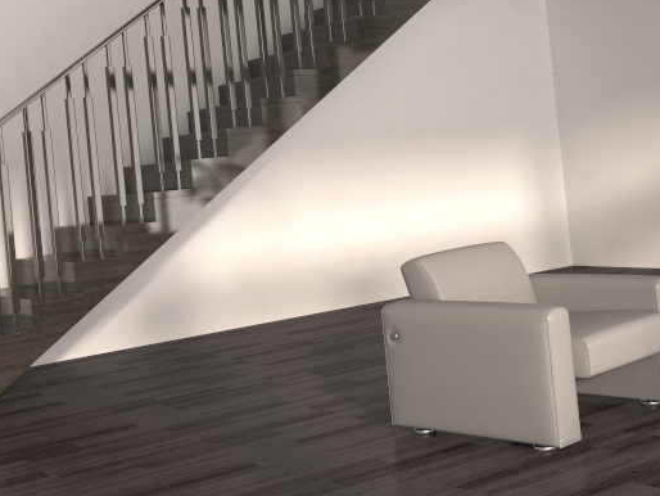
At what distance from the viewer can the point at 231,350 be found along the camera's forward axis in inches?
290

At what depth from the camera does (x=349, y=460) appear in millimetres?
4489

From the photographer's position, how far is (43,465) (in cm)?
483

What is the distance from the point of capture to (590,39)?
32.2 ft

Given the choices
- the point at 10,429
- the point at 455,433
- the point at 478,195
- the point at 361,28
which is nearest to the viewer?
the point at 455,433

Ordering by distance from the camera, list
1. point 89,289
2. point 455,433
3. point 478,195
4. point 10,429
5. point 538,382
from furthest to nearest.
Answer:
1. point 478,195
2. point 89,289
3. point 10,429
4. point 455,433
5. point 538,382

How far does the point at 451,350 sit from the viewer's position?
4.57 m

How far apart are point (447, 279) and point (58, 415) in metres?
2.22

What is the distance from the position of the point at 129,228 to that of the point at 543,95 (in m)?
4.76

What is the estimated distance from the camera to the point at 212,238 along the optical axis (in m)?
8.21

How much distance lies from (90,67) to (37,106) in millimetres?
470

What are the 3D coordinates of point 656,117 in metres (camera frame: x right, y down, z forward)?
(2.67, -1.07, 9.36)

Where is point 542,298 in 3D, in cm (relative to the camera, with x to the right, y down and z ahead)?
(95, 22, 520)

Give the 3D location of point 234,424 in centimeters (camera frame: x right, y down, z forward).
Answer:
(-44, 80, 527)

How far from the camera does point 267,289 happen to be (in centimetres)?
849

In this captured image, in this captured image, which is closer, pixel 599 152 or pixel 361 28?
pixel 361 28

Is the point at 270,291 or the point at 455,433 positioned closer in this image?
the point at 455,433

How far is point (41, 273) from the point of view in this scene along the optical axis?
254 inches

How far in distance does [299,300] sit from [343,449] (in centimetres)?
401

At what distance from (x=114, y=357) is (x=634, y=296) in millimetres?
3785

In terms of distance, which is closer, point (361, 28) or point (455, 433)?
point (455, 433)

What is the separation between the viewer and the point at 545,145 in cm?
1015

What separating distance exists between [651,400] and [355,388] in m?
1.51
